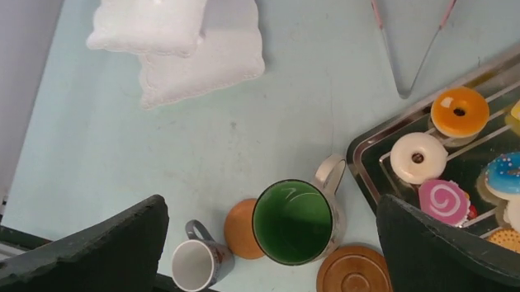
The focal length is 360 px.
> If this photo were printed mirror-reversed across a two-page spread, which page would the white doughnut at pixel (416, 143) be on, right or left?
left
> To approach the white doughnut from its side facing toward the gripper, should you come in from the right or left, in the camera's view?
left
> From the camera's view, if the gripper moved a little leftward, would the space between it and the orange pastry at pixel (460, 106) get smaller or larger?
larger
